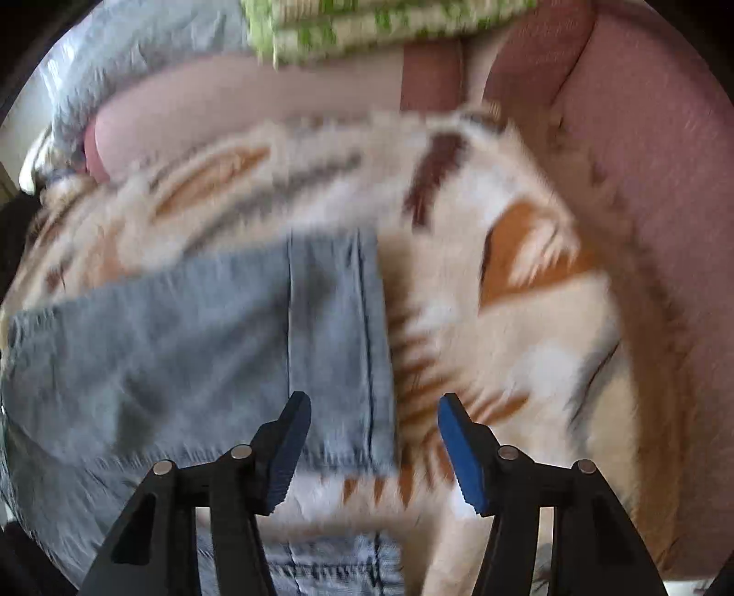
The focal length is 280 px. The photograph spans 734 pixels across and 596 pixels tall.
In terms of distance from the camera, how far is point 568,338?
181mm

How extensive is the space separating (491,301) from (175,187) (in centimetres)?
39.2

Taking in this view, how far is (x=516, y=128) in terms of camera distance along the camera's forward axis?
12.53 inches

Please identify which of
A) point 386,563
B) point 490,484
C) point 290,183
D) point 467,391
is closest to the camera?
point 490,484

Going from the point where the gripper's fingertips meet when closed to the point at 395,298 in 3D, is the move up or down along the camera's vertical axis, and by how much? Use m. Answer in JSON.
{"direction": "up", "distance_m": 0.054}

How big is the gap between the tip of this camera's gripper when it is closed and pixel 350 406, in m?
0.034

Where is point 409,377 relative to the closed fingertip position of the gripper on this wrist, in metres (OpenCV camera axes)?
(0.023, -0.001, 0.051)

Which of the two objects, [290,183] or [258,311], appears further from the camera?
[290,183]

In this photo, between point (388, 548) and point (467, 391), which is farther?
point (467, 391)

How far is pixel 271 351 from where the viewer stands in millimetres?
172

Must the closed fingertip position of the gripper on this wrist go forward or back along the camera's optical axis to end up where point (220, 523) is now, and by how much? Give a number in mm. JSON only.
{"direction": "back", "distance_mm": 85}

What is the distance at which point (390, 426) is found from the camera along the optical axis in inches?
6.06

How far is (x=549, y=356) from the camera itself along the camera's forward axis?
178 mm

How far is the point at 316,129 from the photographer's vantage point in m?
0.317

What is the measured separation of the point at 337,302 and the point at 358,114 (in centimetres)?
34.4

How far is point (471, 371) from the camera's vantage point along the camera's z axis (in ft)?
0.596

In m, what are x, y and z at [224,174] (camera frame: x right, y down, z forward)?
(-0.180, -0.182, 0.277)

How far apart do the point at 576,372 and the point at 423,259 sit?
15.2 cm

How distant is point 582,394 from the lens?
16.4 centimetres

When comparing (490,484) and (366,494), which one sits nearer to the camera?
(490,484)

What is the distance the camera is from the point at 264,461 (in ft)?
0.226

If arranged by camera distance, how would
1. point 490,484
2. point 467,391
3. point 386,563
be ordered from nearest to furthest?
1. point 490,484
2. point 386,563
3. point 467,391

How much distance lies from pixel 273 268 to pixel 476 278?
0.499 ft

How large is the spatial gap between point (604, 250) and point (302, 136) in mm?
396

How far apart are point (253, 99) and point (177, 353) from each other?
1.291ft

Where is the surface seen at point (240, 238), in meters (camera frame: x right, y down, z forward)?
(-0.118, -0.077, 0.228)

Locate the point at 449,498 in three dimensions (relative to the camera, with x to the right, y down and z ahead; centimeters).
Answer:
(4.8, 10.8, 14.5)
